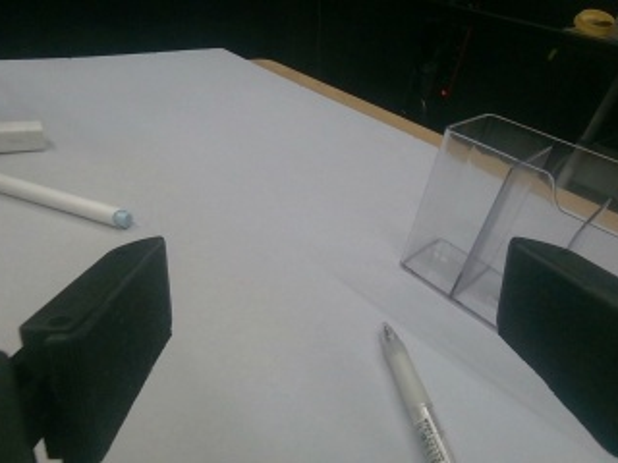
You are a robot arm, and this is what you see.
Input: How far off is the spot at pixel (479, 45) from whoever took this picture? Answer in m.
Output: approximately 2.089 metres
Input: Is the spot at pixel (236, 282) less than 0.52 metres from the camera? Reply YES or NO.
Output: YES
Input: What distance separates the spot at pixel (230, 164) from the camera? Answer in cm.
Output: approximately 37.8 centimetres
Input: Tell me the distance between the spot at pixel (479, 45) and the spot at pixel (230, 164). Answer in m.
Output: approximately 2.116 metres
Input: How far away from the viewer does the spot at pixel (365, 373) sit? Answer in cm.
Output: approximately 21.7 centimetres
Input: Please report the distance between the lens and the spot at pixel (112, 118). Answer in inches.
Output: approximately 16.5 inches
